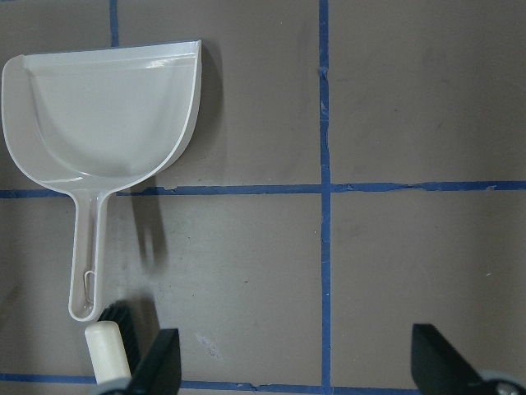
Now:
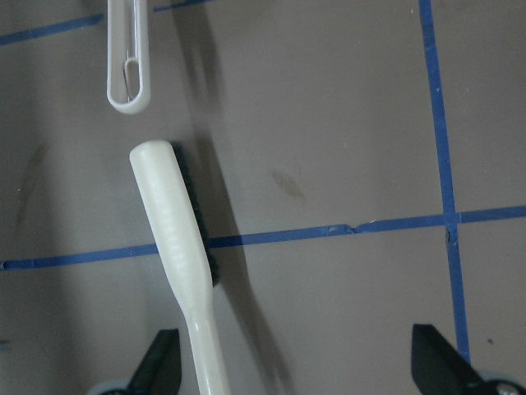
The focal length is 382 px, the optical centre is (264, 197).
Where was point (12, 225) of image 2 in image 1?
out of view
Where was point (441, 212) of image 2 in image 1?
[320, 385]
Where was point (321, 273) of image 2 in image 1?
out of view
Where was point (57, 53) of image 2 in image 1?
[35, 213]
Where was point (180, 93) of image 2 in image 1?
[133, 264]
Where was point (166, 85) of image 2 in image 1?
[122, 255]
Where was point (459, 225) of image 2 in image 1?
out of view
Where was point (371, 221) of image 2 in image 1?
[268, 382]
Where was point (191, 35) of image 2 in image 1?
[144, 221]
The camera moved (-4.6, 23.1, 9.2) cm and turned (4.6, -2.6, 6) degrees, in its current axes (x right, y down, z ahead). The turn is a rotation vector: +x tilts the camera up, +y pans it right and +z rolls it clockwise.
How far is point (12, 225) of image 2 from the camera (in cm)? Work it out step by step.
In image 1: out of view, so can't triangulate
Depth ≈ 39.8 cm
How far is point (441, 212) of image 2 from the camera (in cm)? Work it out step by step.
In image 1: (320, 385)
Lens distortion: small
Without the rotation = (320, 385) rotated by (-4.6, 2.6, -6) degrees = (363, 418)
Parallax in y = 418 - 212 = 206 px
Pixels from centre = 418 - 197 = 221 px
Depth = (focal length * move down - pixels from centre * move ahead) / parallax = (382 * 23.1 - 221 * 9.2) / 206 = (8824.2 - 2033.2) / 206 = 6791 / 206 = 33.0 cm
